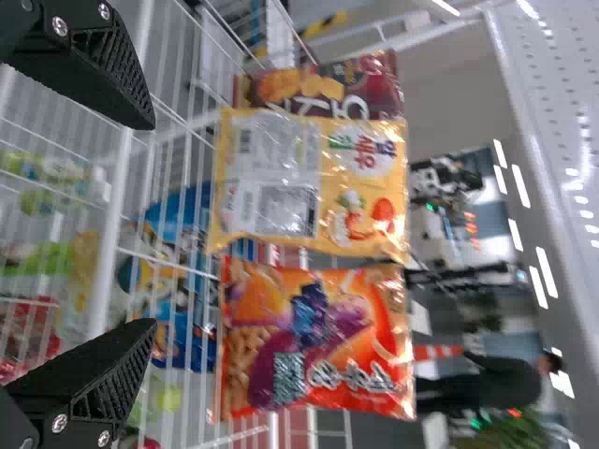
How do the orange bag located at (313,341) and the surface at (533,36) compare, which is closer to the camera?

the orange bag located at (313,341)

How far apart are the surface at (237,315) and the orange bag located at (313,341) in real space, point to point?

87mm

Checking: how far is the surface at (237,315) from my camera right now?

401mm

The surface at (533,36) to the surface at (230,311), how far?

491mm

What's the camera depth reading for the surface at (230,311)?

405mm

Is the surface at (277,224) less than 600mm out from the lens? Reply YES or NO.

YES

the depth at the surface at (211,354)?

450mm

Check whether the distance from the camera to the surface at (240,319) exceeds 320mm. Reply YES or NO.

YES

